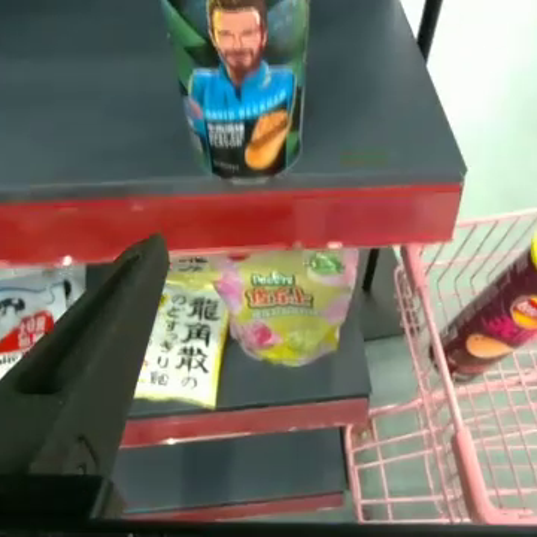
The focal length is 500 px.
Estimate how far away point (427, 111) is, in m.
0.324
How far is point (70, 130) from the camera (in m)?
0.302
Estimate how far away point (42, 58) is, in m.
0.351
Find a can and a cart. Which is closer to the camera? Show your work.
Can: at (237, 38), depth: about 20.7 cm
Cart: at (519, 445), depth: about 107.8 cm
Compare the depths: 20.7 < 107.8
Closer to the camera: can
